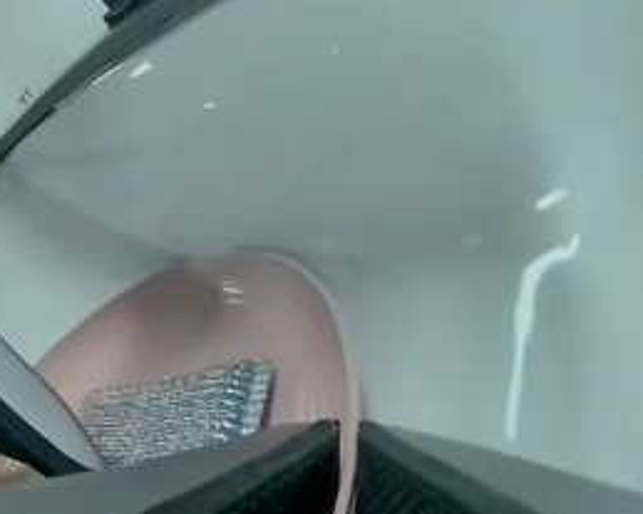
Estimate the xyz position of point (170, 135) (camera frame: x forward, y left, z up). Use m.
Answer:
(0.175, 0.075, 0.060)

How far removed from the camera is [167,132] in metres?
0.17

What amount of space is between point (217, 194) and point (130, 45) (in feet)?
0.27

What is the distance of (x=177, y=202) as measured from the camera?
203 millimetres

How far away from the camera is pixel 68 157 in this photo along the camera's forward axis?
0.21 metres

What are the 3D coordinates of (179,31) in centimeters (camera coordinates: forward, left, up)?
(13.8, 6.0, 9.3)

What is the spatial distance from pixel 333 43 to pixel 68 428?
0.17m

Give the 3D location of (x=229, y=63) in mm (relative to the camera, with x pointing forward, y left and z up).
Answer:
(141, 38, 78)

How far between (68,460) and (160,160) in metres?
0.14

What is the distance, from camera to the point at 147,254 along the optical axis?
0.24 metres

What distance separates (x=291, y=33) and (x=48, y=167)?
7.90 inches

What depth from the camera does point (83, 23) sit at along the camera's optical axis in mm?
2676

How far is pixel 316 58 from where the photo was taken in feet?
0.42

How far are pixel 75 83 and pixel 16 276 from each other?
159 millimetres

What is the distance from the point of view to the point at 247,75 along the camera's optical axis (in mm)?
142

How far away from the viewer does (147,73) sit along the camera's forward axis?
156mm

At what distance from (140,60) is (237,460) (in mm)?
167

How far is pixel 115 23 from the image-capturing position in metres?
0.15
